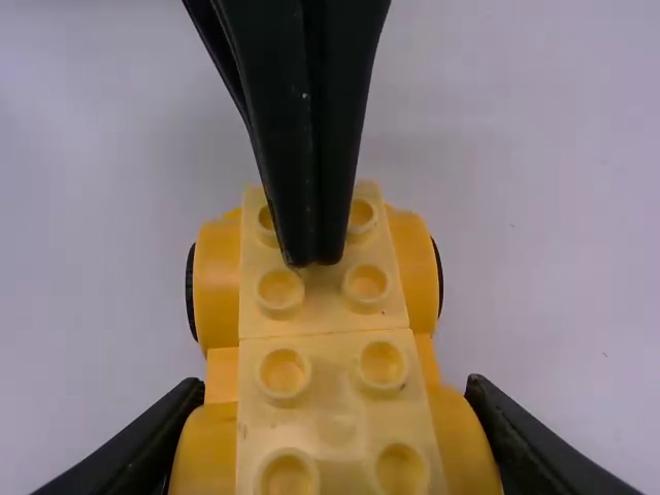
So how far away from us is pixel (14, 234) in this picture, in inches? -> 5.2 in
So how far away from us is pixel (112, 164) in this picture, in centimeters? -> 15.1 cm
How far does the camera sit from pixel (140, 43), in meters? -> 0.198 m
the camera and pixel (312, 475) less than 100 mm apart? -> yes
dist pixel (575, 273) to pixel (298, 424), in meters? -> 0.110 m
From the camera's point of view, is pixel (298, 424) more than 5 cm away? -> yes
